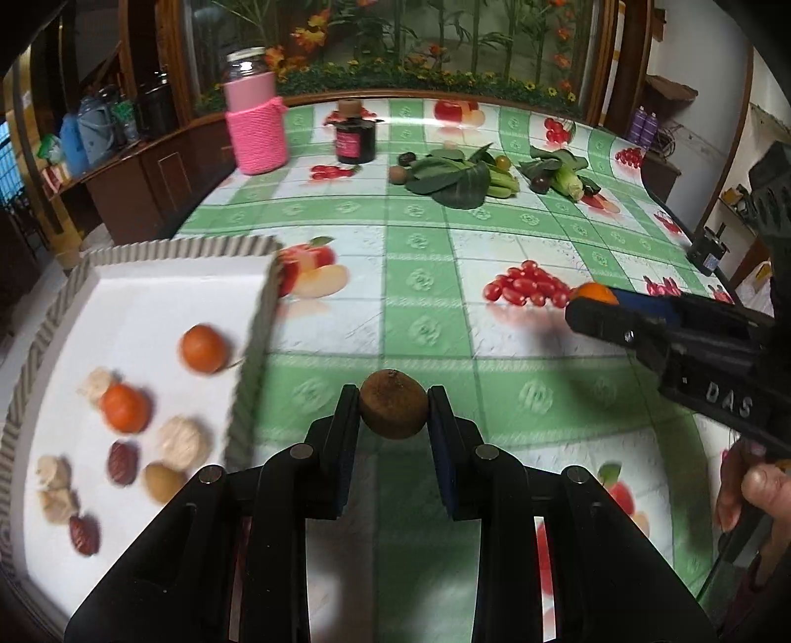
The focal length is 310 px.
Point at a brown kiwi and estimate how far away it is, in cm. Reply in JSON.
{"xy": [392, 404], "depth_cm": 10.4}
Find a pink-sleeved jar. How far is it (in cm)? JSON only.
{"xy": [254, 114], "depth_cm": 29.0}
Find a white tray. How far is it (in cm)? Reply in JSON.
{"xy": [149, 286], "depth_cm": 20.4}
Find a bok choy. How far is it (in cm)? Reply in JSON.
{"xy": [568, 182], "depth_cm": 32.7}
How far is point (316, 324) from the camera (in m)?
0.200
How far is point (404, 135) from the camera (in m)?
0.442
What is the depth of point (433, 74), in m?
0.896
